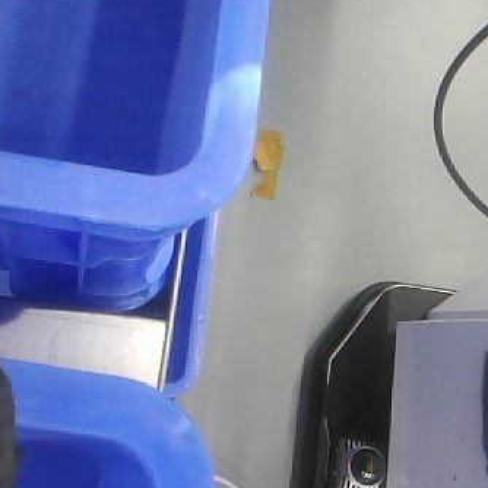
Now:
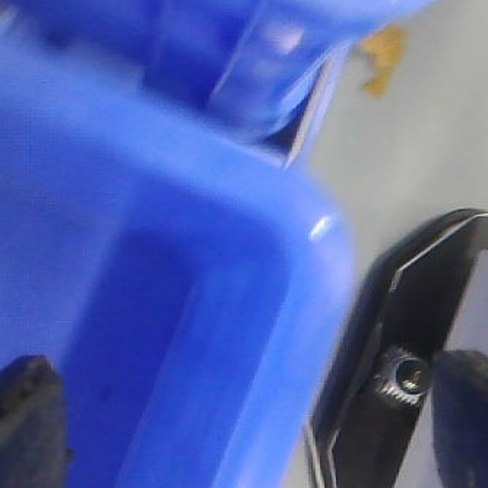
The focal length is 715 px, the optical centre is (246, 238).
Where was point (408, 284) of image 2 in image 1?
[341, 371]
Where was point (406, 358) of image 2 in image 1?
[357, 449]
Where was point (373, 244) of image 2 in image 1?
[299, 340]
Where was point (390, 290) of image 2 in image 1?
[327, 382]
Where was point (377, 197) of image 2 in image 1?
[292, 294]
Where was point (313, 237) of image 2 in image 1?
[167, 447]
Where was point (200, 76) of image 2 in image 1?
[63, 273]
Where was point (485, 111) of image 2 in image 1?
[369, 190]
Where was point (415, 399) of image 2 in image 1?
out of view
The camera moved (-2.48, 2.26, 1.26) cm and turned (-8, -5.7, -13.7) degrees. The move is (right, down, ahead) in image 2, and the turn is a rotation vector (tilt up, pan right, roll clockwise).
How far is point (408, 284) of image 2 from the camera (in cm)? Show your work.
Same point in image 1: (341, 371)
Lens distortion: small
With the camera's turn undone = (341, 371) rotated by (8, 5.7, 13.7) degrees = (389, 299)
Disparity in x = 389 - 408 = -19 px
Pixels from centre = 389 - 246 = 143 px
Depth = (focal length * move right - pixels from centre * move ahead) / disparity = (715 * (-2.48) - 143 * 1.26) / (-19) = (-1773.2 - 180.18) / (-19) = -1953.38 / (-19) = 102.8 cm
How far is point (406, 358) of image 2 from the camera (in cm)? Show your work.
Same point in image 1: (357, 449)
Lens distortion: small
With the camera's turn undone = (357, 449) rotated by (8, 5.7, 13.7) degrees = (385, 376)
Disparity in x = 385 - 406 = -21 px
Pixels from centre = 385 - 246 = 139 px
Depth = (focal length * move right - pixels from centre * move ahead) / disparity = (715 * (-2.48) - 139 * 1.26) / (-21) = (-1773.2 - 175.14) / (-21) = -1948.34 / (-21) = 92.8 cm
